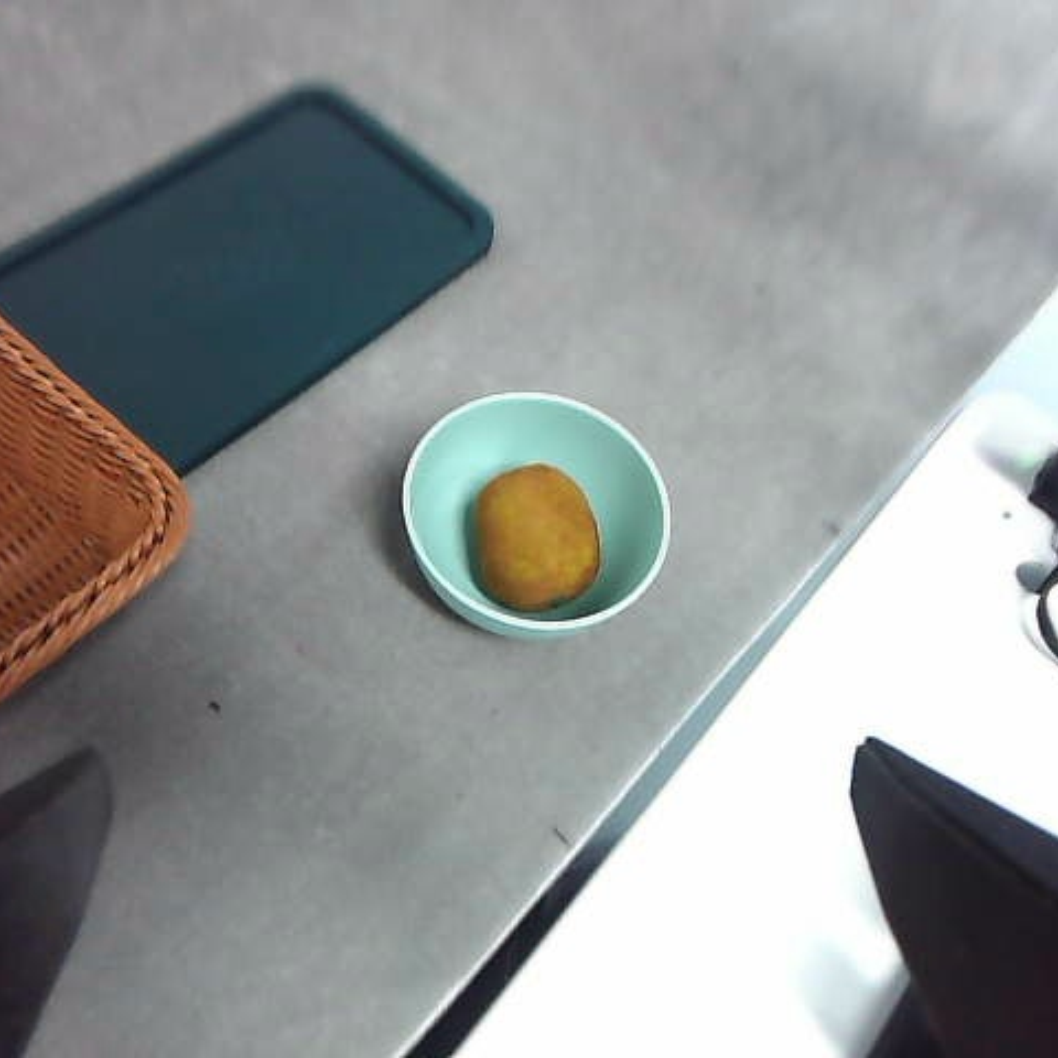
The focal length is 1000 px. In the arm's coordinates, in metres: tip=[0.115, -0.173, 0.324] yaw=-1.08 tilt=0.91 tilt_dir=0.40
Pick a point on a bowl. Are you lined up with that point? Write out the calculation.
Bowl: pixel (492, 435)
Spot straight below the gripper: (402, 1025)
Offset right in the picture ≈ 0.031 m
Offset up in the picture ≈ 0.250 m
Picture right, in the arm's axes = (cos(yaw), sin(yaw)) = (cos(-1.08), sin(-1.08)) = (0.471, -0.882)
Picture up, in the arm's axes = (-sin(yaw), cos(yaw)) = (0.882, 0.471)
Move = offset right × picture right + offset up × picture up = 0.031 × (0.471, -0.882) + 0.250 × (0.882, 0.471) = (0.235, 0.090) m
Target = tip + move = (0.115, -0.173) + (0.235, 0.090) = (0.350, -0.083) m
Length of the move = √(0.235² + 0.090²) = 0.252 m
Lined up (within 0.02 m)? 0.252 ≥ 0.02, so no
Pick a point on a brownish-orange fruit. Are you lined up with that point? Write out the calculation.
Brownish-orange fruit: pixel (536, 527)
Spot straight below the gripper: (402, 1025)
Offset right in the picture ≈ 0.050 m
Offset up in the picture ≈ 0.193 m
Picture right, in the arm's axes = (cos(yaw), sin(yaw)) = (cos(-1.08), sin(-1.08)) = (0.471, -0.882)
Picture up, in the arm's axes = (-sin(yaw), cos(yaw)) = (0.882, 0.471)
Move = offset right × picture right + offset up × picture up = 0.050 × (0.471, -0.882) + 0.193 × (0.882, 0.471) = (0.194, 0.047) m
Target = tip + move = (0.115, -0.173) + (0.194, 0.047) = (0.309, -0.126) m
Length of the move = √(0.194² + 0.047²) = 0.200 m
Lined up (within 0.02 m)? 0.200 ≥ 0.02, so no
